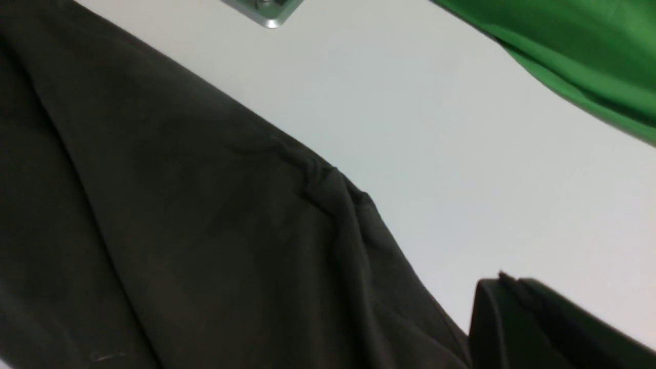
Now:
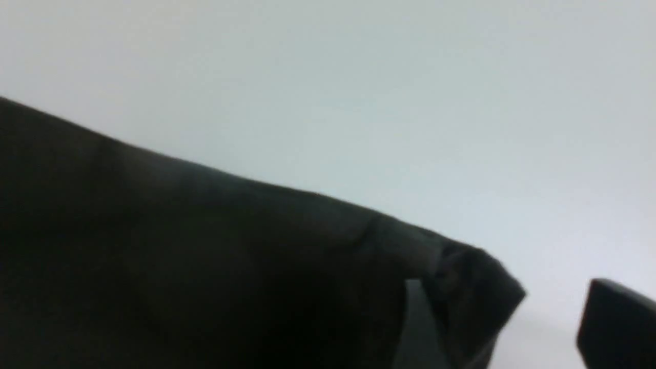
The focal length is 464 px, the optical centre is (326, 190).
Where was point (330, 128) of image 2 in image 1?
[392, 184]
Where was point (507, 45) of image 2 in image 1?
[491, 167]
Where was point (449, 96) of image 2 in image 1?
[457, 184]
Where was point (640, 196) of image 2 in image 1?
[556, 265]
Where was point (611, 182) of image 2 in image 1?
[540, 253]
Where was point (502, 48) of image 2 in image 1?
[488, 169]
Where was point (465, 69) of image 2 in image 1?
[468, 174]
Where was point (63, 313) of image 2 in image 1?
[230, 240]
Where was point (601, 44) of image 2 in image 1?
[541, 180]
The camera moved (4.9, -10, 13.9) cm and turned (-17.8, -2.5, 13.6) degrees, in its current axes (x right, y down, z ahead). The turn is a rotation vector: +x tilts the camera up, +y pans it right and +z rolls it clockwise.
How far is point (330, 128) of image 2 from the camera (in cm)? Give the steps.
In image 1: (392, 184)
Lens distortion: small
Corrected for the turn = (392, 184) rotated by (17.8, 2.5, -13.6) degrees = (396, 16)
Shift in y = 16 - 128 = -112 px
Pixels from centre = 16 - 190 = -174 px
Depth = (focal length × move down - pixels from centre × move ahead) / shift = (464 × (-10) - (-174) × 13.9) / (-112) = (-4640 - (-2418.6)) / (-112) = -2221.4 / (-112) = 19.8 cm
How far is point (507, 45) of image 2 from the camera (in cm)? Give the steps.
In image 1: (491, 167)
Lens distortion: small
Corrected for the turn = (491, 167) rotated by (17.8, 2.5, -13.6) degrees = (499, -31)
Shift in y = -31 - 45 = -76 px
Pixels from centre = -31 - 190 = -221 px
Depth = (focal length × move down - pixels from centre × move ahead) / shift = (464 × (-10) - (-221) × 13.9) / (-76) = (-4640 - (-3071.9)) / (-76) = -1568.1 / (-76) = 20.6 cm
